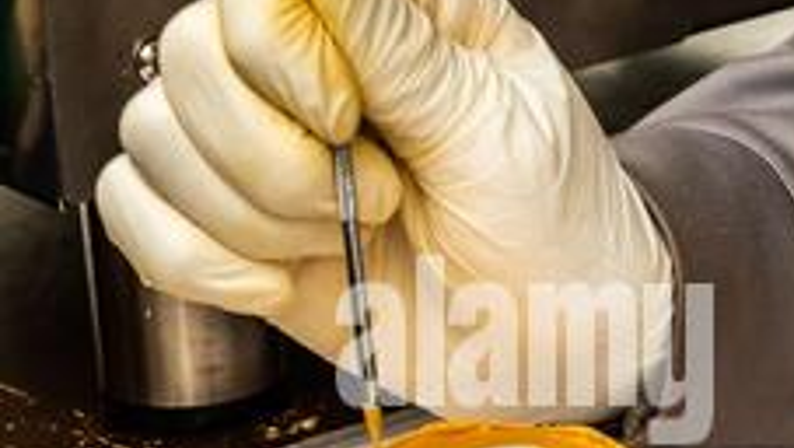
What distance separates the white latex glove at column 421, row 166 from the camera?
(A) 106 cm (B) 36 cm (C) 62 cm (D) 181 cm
(A)
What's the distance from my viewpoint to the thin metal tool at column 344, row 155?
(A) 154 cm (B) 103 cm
(B)
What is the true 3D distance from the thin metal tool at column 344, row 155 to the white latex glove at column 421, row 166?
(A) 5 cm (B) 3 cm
(B)
